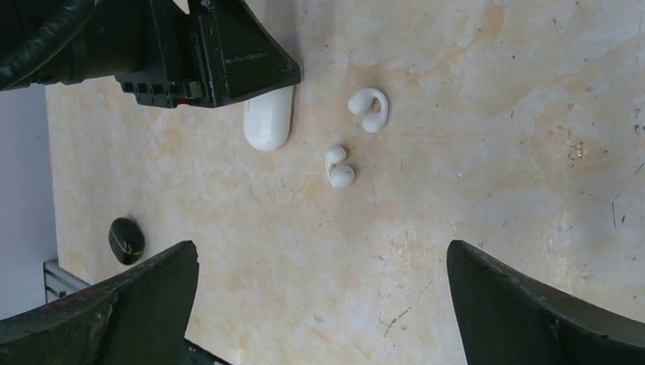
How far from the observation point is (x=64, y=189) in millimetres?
645

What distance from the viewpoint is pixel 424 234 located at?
256 millimetres

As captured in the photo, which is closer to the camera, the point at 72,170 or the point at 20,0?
the point at 20,0

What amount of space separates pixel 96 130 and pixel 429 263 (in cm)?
47.5

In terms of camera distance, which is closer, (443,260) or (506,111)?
(506,111)

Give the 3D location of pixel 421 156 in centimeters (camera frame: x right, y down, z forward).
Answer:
(5.9, -1.6, 25.4)

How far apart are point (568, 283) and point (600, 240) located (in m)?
0.026

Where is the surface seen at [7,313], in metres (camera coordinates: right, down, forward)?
(-0.515, 0.215, 0.698)

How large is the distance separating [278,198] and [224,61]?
4.97 inches

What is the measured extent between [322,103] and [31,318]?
0.790 feet

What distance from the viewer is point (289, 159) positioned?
1.073 feet

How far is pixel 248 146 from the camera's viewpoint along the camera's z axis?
0.357 m

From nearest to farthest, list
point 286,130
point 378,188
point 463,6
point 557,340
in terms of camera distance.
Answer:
point 557,340, point 463,6, point 378,188, point 286,130

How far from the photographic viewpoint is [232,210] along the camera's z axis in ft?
1.239

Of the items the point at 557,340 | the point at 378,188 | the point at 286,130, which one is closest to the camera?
the point at 557,340

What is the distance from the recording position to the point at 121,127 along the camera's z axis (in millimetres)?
504

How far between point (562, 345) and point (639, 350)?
0.062ft

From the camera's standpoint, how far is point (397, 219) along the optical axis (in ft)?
0.879

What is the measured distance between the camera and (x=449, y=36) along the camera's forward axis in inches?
9.31

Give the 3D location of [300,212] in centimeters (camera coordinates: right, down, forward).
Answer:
(-1.6, 2.3, 32.3)

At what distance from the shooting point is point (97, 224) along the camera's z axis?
1.882 feet

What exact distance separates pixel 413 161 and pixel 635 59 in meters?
0.119
